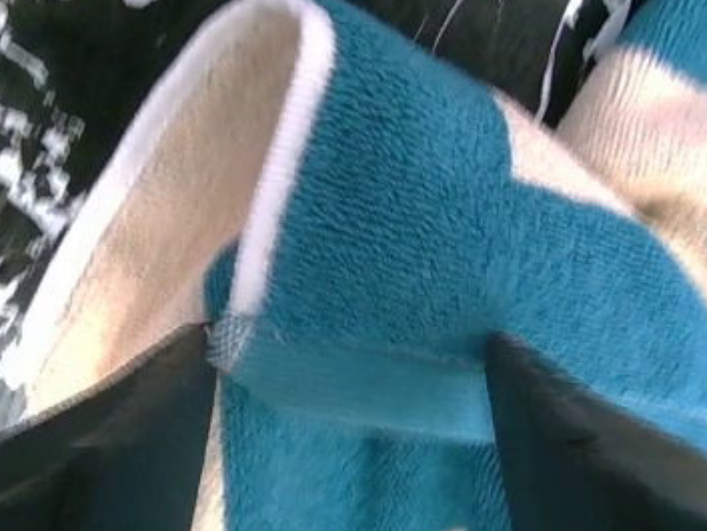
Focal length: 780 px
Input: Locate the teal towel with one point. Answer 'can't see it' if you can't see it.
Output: <519, 267>
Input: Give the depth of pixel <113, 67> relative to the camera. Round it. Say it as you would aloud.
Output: fifteen centimetres
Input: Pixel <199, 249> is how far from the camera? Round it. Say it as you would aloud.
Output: fifteen centimetres
